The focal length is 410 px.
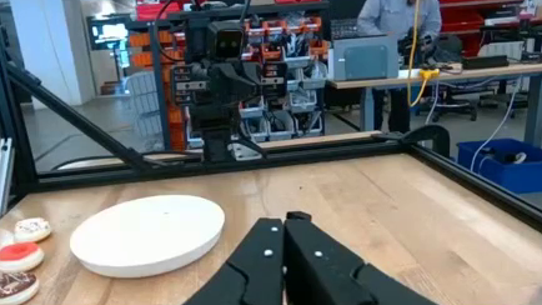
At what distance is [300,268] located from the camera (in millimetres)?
82

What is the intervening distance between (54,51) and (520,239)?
5071 millimetres

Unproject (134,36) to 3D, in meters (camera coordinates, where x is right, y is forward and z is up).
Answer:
(-0.883, 2.535, 0.743)

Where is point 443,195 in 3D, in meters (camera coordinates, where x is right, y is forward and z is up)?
(0.245, 0.592, -0.062)

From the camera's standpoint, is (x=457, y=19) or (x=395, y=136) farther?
(x=457, y=19)

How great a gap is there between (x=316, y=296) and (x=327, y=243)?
1.5cm

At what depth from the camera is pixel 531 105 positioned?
8.528 ft

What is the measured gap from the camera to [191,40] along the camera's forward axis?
24.96 inches

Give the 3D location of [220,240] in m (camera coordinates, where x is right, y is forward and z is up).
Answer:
(-0.065, 0.502, -0.111)

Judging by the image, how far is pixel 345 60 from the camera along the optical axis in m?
2.203

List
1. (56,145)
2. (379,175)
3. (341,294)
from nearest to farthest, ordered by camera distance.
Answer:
1. (341,294)
2. (379,175)
3. (56,145)

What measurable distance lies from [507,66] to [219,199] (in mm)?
2255

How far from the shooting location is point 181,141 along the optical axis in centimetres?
250.6

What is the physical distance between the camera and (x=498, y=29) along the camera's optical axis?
3.129 m

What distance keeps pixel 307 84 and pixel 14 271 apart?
180.1cm

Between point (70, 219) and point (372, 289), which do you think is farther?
point (70, 219)

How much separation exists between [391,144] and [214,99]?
15.37 inches

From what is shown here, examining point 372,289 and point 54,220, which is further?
point 54,220

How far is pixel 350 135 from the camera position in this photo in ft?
2.902

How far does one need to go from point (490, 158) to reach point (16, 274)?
2394 millimetres

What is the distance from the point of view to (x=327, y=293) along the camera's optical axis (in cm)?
6.6

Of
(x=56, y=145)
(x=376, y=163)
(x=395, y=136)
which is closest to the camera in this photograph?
(x=376, y=163)

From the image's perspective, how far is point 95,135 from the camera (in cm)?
71.5
